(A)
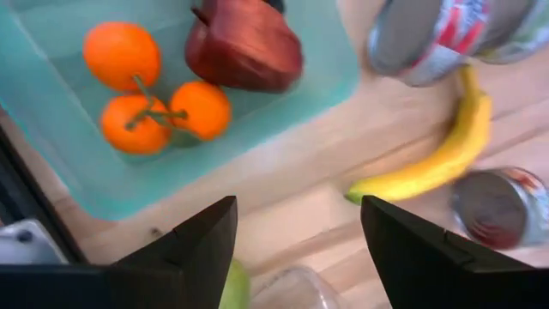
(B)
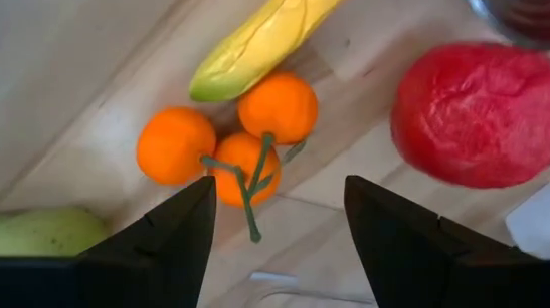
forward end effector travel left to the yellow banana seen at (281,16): 5.2 cm.
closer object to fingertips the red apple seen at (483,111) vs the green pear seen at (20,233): The red apple.
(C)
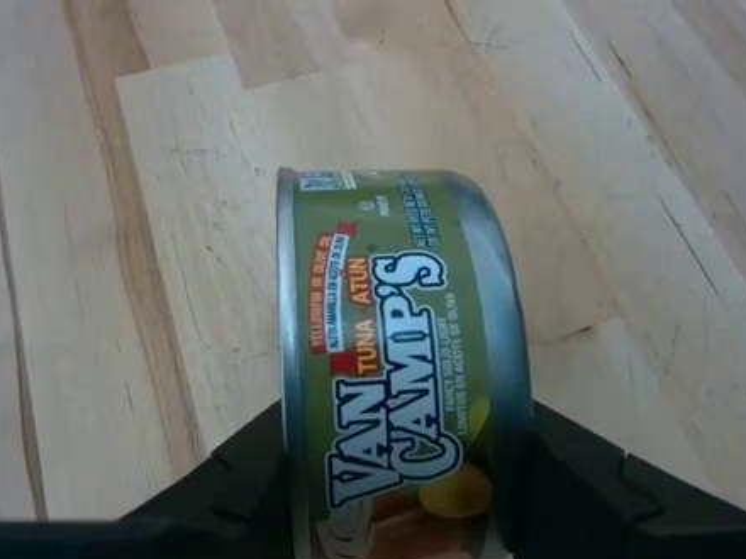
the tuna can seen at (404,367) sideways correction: Left 0.3 cm.
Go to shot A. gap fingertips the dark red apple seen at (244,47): 10.9 cm.
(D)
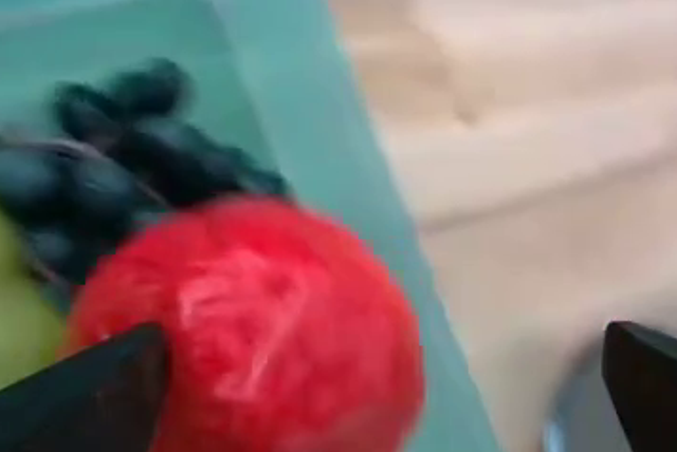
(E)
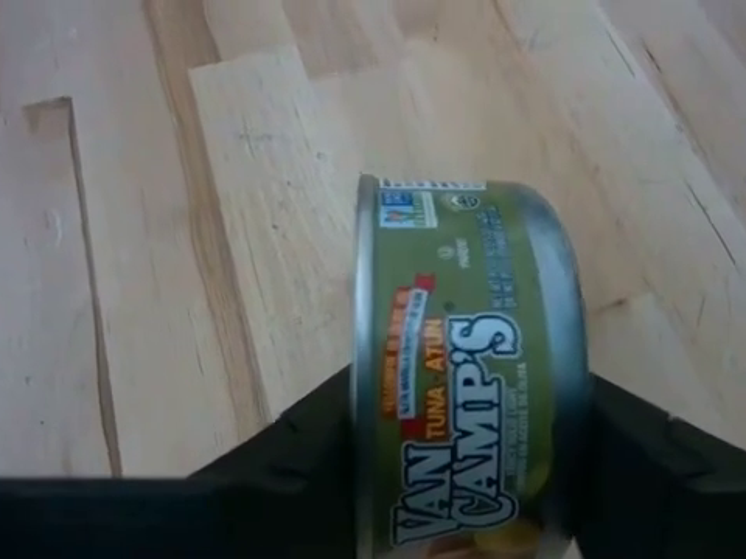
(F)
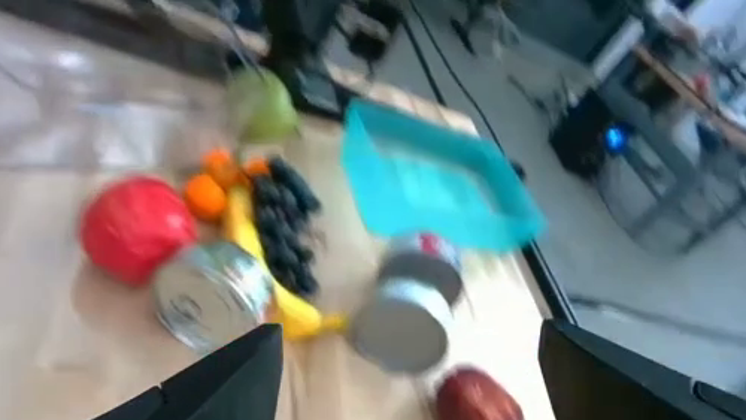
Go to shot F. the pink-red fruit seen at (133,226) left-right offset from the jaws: Left 18.0 cm.
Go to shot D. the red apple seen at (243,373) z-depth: 11.4 cm.
